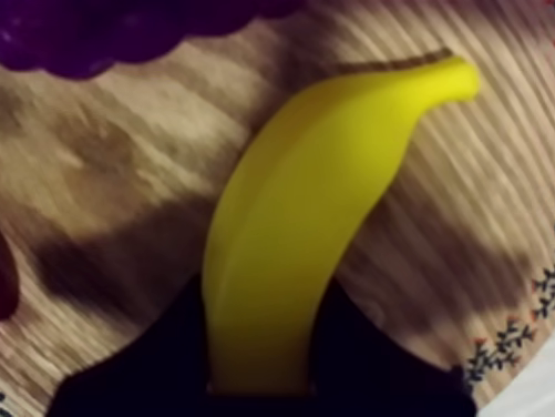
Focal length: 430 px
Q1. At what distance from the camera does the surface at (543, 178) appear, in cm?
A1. Around 11.4 centimeters

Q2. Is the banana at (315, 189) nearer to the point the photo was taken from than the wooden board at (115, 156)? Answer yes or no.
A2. Yes

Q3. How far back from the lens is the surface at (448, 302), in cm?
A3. Around 12.9 centimeters

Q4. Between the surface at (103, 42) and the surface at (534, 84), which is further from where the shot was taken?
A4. The surface at (534, 84)

